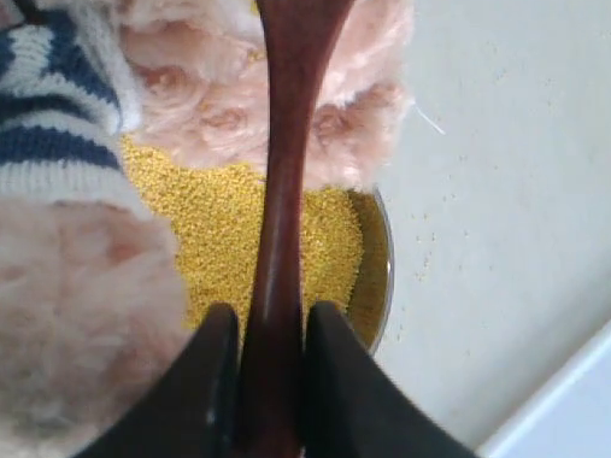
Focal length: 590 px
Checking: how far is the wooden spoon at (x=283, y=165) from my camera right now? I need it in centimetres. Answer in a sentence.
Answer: The camera is separated from the wooden spoon at (x=283, y=165) by 10.6 cm.
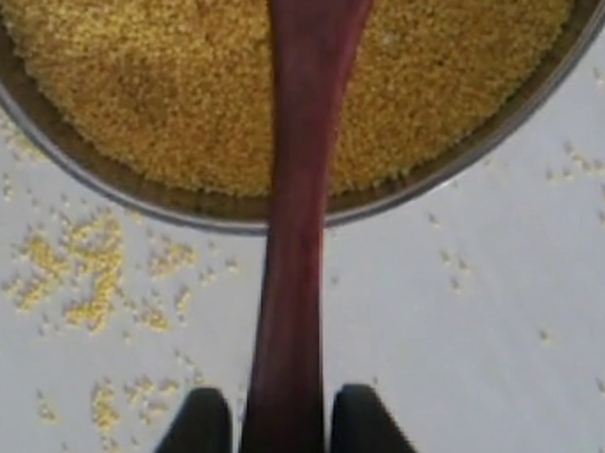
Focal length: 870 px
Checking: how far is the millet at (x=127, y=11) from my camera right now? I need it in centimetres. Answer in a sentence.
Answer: The camera is separated from the millet at (x=127, y=11) by 18.3 cm.
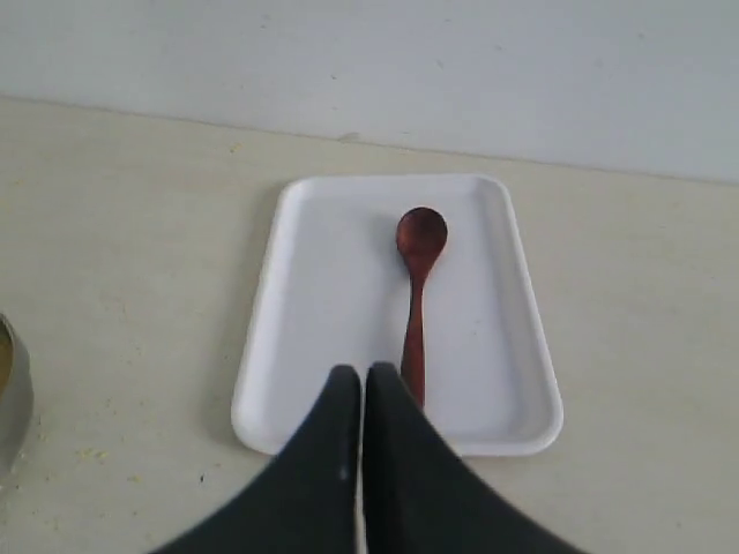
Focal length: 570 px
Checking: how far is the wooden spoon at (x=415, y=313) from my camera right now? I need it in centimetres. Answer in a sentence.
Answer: The camera is separated from the wooden spoon at (x=415, y=313) by 40.3 cm.
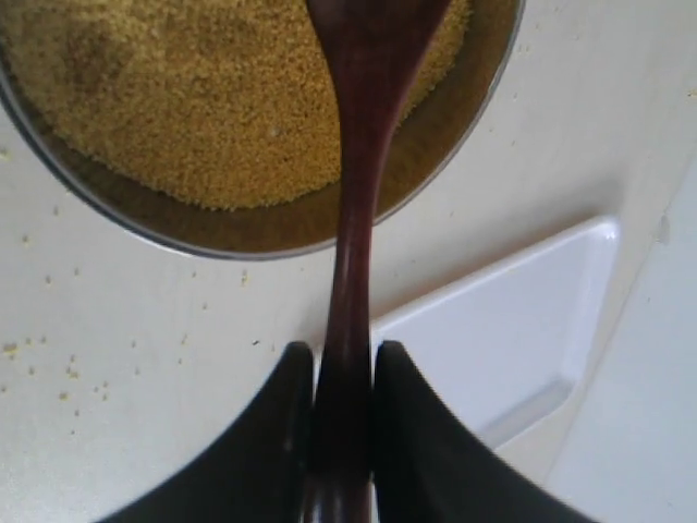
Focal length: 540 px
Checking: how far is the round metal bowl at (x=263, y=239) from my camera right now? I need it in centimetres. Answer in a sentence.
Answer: The camera is separated from the round metal bowl at (x=263, y=239) by 15.7 cm.
